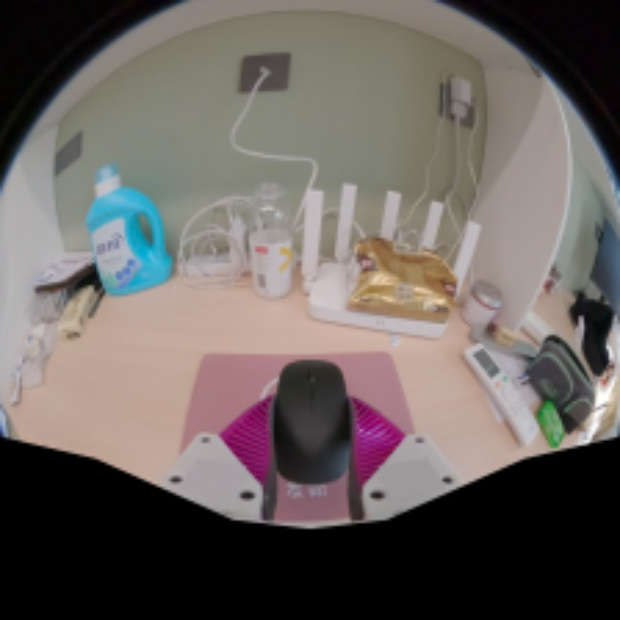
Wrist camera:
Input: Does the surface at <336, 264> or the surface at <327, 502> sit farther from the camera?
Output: surface at <336, 264>
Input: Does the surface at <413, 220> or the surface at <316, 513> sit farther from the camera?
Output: surface at <413, 220>
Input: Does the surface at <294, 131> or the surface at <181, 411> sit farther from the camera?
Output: surface at <294, 131>
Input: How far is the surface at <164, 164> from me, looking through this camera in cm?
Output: 35.7
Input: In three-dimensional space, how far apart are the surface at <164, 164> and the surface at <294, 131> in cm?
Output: 27.0
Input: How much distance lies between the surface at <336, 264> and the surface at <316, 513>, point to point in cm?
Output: 39.4
